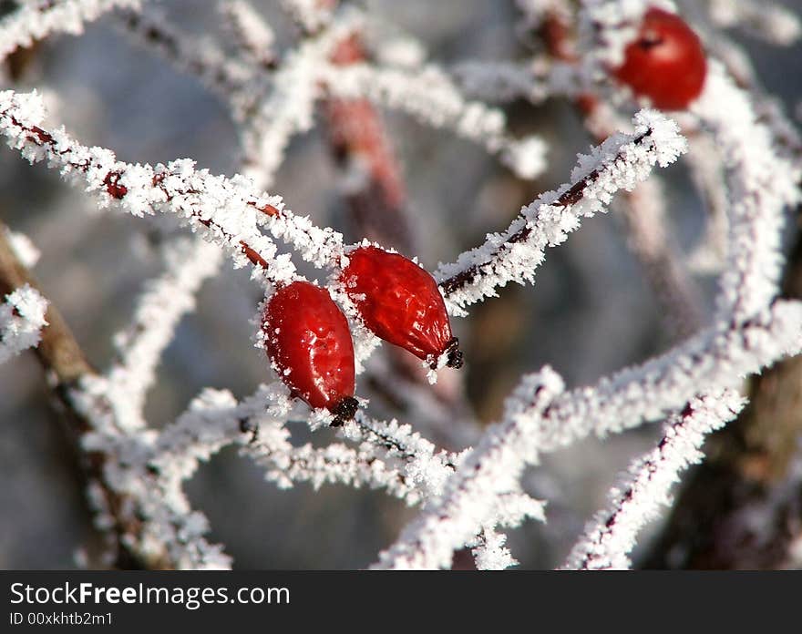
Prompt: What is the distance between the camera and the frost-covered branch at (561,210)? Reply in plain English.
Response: In this image, the depth of the frost-covered branch at (561,210) is roughly 15 centimeters.

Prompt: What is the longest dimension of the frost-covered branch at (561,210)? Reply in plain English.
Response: The overall length of the frost-covered branch at (561,210) works out to 4 centimeters.

